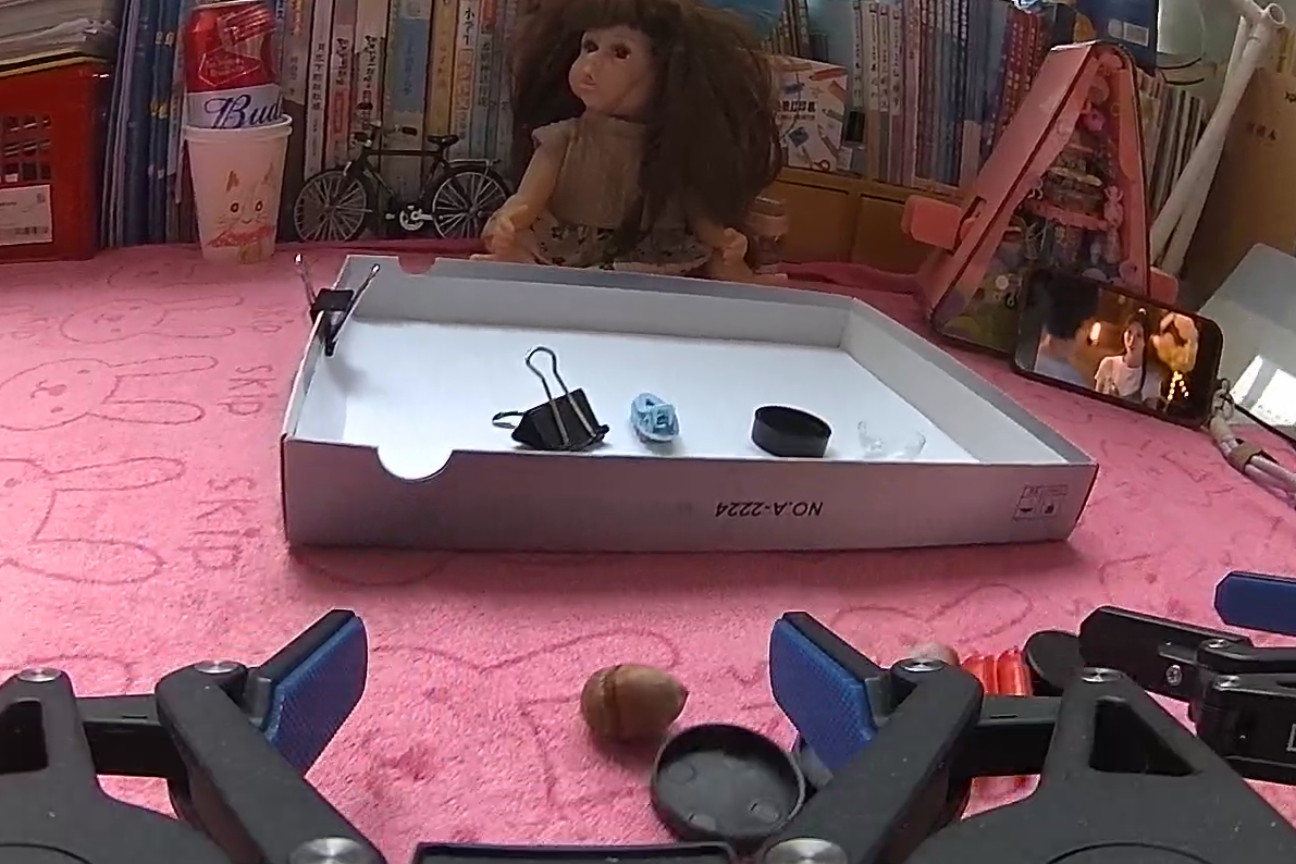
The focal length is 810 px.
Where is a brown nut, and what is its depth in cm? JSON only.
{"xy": [630, 701], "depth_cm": 17.1}
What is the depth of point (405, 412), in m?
0.316
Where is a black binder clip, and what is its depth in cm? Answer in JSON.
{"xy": [563, 421], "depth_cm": 30.4}
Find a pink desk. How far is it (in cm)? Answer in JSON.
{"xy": [35, 525], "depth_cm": 21.6}
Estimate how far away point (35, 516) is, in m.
0.220
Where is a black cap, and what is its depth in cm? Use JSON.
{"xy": [727, 781], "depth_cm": 16.5}
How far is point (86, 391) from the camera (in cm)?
30.8
